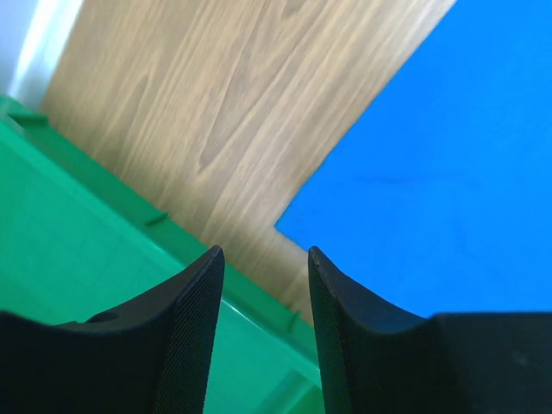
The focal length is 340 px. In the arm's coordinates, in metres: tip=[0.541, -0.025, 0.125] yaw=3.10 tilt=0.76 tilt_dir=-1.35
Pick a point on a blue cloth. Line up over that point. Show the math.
Blue cloth: at (428, 204)
Where the gripper would land: (302, 216)
Gap right in the image ≈ 0.085 m
Gap up in the image ≈ 0.011 m
Image right, in the arm's axes = (cos(yaw), sin(yaw)) = (cos(3.10), sin(3.10)) = (-0.999, 0.042)
Image up, in the arm's axes = (-sin(yaw), cos(yaw)) = (-0.042, -0.999)
Move = gap right × image right + gap up × image up = 0.085 × (-0.999, 0.042) + 0.011 × (-0.042, -0.999) = (-0.085, -0.007) m
New position = tip + move = (0.541, -0.025) + (-0.085, -0.007) = (0.456, -0.032) m
Distance to move = √((-0.085)² + (-0.007)²) = 0.085 m
Lined up to begin with (within 0.02 m)? 0.085 ≥ 0.02, so no
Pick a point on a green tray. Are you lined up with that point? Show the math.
Green tray: at (84, 245)
Where the gripper would land: (302, 216)
Gap right in the image ≈ -0.190 m
Gap up in the image ≈ -0.032 m
Image right, in the arm's axes = (cos(yaw), sin(yaw)) = (cos(3.10), sin(3.10)) = (-0.999, 0.042)
Image up, in the arm's axes = (-sin(yaw), cos(yaw)) = (-0.042, -0.999)
Move = gap right × image right + gap up × image up = -0.190 × (-0.999, 0.042) + (-0.032) × (-0.042, -0.999) = (0.191, 0.024) m
New position = tip + move = (0.541, -0.025) + (0.191, 0.024) = (0.732, -0.001) m
Distance to move = √(0.191² + 0.024²) = 0.193 m
Lined up (within 0.02 m)? 0.193 ≥ 0.02, so no
